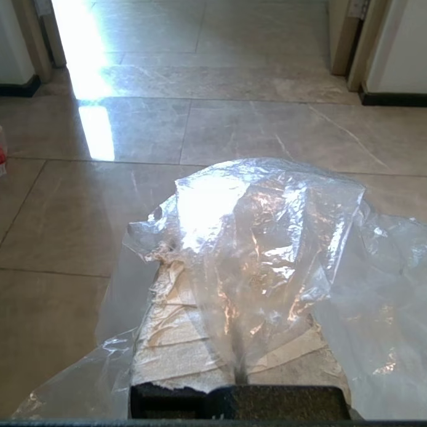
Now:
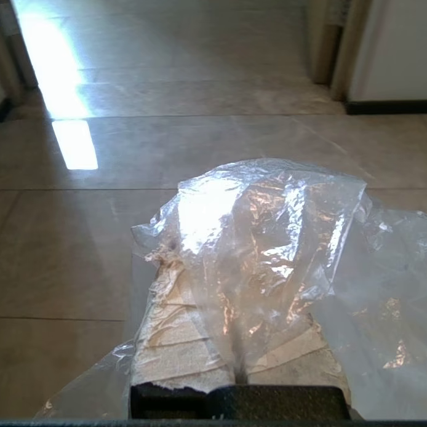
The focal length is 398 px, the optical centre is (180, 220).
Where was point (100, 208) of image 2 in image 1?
[121, 179]
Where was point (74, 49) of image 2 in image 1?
[100, 33]
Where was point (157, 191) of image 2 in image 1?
[176, 166]
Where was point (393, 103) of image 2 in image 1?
[408, 95]
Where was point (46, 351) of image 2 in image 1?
[68, 302]
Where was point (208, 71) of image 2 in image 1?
[230, 58]
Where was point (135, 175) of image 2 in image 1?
[156, 151]
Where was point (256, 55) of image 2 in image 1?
[277, 46]
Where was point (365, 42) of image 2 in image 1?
[383, 34]
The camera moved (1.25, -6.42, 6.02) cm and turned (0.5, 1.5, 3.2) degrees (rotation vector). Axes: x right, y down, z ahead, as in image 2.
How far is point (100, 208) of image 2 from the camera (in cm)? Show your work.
In image 1: (121, 179)
Lens distortion: small
Corrected for the turn = (121, 179) rotated by (-0.5, -1.5, -3.2) degrees = (108, 186)
Shift in y = 186 - 208 = -22 px
Pixels from centre = 186 - 220 = -34 px
Depth = (focal length * move down - pixels from centre * move ahead) / shift = (398 * (-6.42) - (-34) * 6.02) / (-22) = (-2555.16 - (-204.68)) / (-22) = -2350.48 / (-22) = 106.8 cm
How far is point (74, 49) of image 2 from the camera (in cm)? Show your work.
In image 1: (100, 33)
Lens distortion: small
Corrected for the turn = (100, 33) rotated by (-0.5, -1.5, -3.2) degrees = (79, 41)
Shift in y = 41 - 49 = -8 px, too small to triangulate
Estimated depth ~ 180.7 cm
